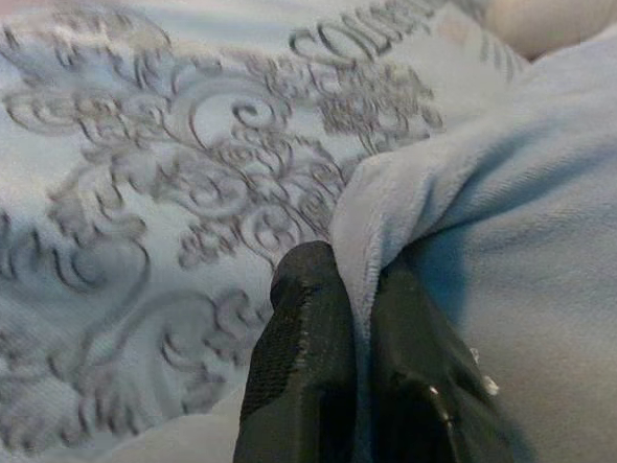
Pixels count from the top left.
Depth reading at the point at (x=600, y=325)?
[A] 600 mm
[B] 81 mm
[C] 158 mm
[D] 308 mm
B
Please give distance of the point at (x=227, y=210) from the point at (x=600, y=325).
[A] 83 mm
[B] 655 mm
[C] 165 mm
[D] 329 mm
C
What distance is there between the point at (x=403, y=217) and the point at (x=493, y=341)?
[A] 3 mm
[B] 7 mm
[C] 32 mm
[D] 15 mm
C
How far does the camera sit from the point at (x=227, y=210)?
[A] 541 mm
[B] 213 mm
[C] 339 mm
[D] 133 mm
B
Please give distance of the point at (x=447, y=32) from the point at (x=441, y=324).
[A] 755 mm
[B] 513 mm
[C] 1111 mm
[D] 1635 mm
B
